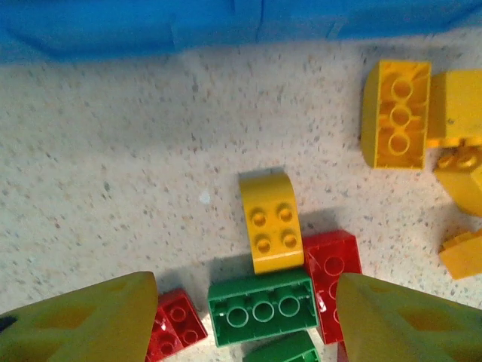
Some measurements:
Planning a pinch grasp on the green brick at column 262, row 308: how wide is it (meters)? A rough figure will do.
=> approx. 0.04 m
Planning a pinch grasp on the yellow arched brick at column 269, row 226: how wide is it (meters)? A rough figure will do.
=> approx. 0.03 m
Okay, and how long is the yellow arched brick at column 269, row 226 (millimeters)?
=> approx. 59 mm
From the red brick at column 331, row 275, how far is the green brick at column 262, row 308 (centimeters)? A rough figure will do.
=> approx. 5 cm
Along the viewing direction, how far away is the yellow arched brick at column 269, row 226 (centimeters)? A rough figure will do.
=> approx. 18 cm
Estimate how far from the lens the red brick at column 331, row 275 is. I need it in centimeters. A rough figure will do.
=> approx. 18 cm
